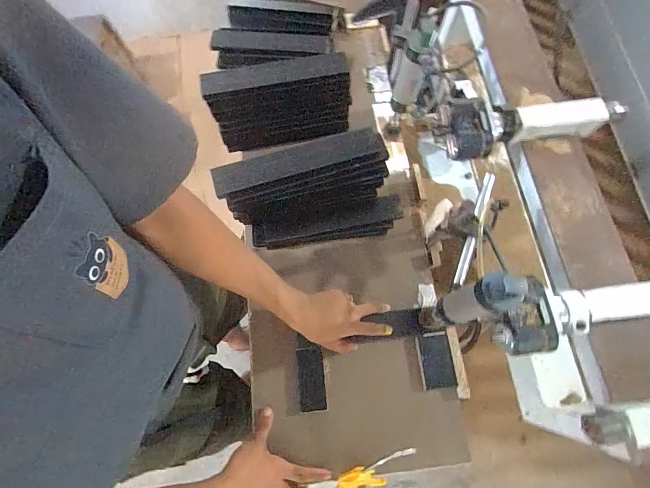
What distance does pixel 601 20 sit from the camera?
144.4cm

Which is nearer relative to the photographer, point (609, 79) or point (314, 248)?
point (314, 248)

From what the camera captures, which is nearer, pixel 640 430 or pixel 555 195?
pixel 640 430

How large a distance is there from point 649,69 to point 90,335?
7.384ft

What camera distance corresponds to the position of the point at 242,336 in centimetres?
140.7

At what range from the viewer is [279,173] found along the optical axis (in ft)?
1.77

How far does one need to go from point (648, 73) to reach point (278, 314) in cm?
204.4

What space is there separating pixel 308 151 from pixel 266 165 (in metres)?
0.08

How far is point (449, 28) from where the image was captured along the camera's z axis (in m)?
1.08

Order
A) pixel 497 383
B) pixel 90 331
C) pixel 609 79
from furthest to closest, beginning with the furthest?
1. pixel 609 79
2. pixel 497 383
3. pixel 90 331

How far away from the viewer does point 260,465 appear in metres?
0.53

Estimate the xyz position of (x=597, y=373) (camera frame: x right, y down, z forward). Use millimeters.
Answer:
(518, 246, 622)

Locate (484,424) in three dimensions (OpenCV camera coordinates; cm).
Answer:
(67.5, 76.3, 138.5)

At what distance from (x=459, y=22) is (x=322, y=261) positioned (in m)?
0.94

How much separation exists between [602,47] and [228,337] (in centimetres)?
215.0

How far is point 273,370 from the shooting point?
2.011 feet

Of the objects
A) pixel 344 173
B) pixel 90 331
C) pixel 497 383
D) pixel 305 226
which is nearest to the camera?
pixel 90 331

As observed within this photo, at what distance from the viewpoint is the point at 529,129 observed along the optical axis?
2.533 feet

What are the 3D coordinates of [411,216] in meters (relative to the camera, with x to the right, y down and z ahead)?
(0.185, -0.060, 0.702)

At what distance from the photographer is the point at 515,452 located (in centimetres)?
129.5

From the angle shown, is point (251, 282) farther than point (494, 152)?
No

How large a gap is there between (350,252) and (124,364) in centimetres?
46.7

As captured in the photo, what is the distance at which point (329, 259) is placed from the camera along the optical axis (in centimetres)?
68.6
